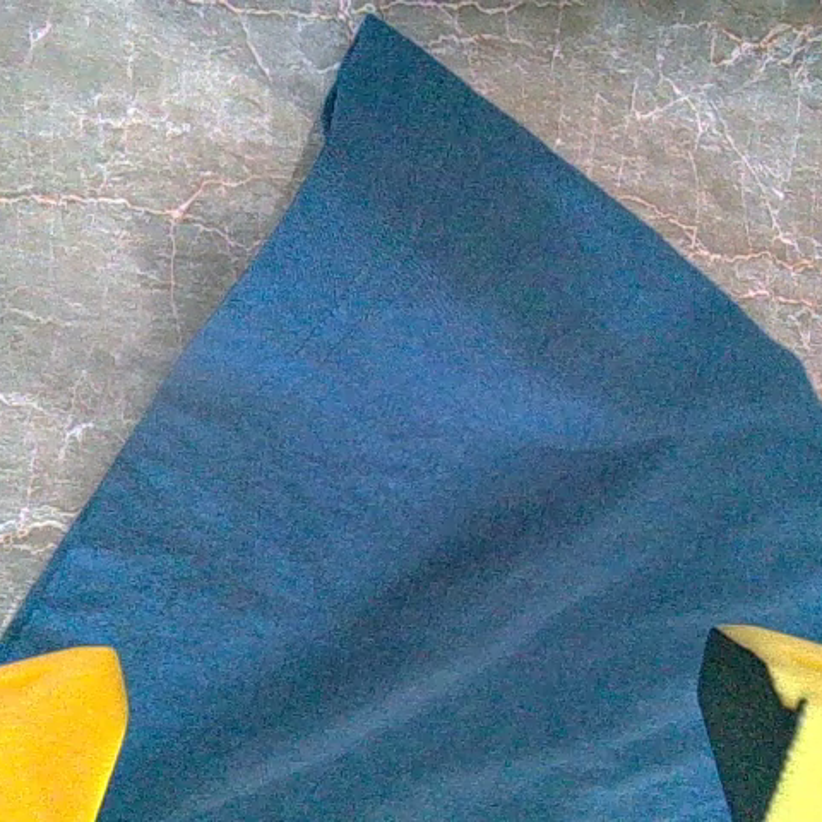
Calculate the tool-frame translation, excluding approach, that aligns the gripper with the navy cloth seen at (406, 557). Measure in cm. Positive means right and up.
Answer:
-0.1, -3.6
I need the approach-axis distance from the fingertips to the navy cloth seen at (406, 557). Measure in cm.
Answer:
7.0
